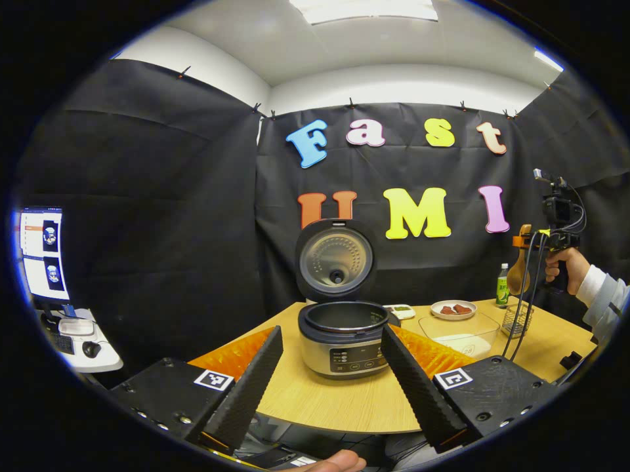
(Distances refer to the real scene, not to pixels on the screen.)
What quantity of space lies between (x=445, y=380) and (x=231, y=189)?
115.0 cm

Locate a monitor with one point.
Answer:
(43,252)

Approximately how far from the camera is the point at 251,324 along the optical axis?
104.3 cm

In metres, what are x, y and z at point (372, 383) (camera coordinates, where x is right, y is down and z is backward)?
(0.109, 0.353, -0.322)

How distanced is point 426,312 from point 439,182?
763 millimetres

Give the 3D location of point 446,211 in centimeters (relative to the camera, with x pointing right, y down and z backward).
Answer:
(68.0, -15.1, -93.1)

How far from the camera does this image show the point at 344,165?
43.28 inches

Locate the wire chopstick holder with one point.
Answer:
(516, 319)

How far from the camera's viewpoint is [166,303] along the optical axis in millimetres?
708

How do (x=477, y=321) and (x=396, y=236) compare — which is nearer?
(x=477, y=321)

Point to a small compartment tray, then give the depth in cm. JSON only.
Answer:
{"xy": [401, 311], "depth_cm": 76.4}

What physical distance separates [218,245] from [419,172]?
112.6 cm

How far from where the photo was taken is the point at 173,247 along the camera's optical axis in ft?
2.549

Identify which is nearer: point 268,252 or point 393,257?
point 393,257

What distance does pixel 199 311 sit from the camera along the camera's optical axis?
82.8 cm

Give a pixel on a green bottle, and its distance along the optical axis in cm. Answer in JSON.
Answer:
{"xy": [502, 285], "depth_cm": 57.9}

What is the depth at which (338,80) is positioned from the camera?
150.8 centimetres

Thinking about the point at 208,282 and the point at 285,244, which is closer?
the point at 208,282

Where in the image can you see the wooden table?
(338, 400)

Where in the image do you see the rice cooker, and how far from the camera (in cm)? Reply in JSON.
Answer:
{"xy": [342, 341], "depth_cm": 33.7}

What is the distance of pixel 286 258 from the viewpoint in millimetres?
1116

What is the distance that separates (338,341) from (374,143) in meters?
1.133

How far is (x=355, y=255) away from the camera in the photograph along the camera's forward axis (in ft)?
1.795
